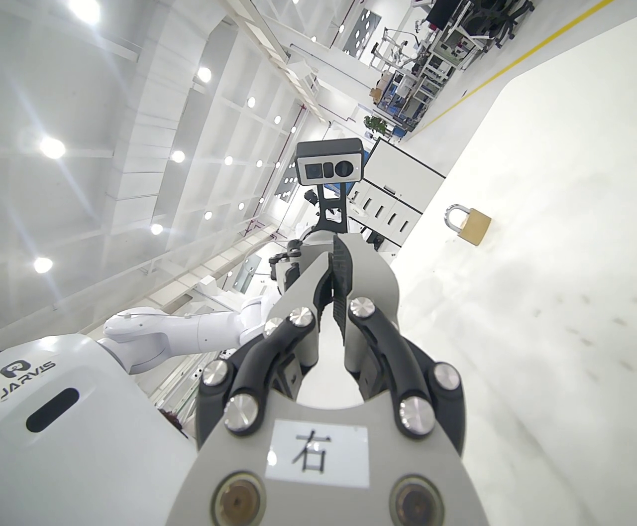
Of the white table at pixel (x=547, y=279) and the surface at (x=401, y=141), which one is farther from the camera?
I'd go with the surface at (x=401, y=141).
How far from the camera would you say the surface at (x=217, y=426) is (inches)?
Around 2 in.
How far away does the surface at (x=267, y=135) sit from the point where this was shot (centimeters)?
The depth is 651 cm.
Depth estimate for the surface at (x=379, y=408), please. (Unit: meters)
Looks like 0.06 m.
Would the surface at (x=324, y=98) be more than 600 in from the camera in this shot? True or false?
False.
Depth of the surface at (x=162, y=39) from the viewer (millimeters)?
Roughly 3057 mm from the viewpoint.
